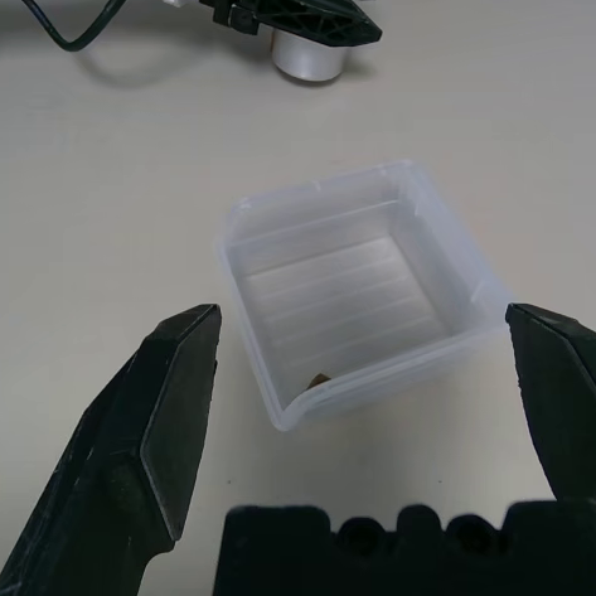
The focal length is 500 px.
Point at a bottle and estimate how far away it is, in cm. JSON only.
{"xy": [308, 57], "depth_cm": 32.1}
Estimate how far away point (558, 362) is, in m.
0.098
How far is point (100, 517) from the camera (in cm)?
7.1
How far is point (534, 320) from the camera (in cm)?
11.0
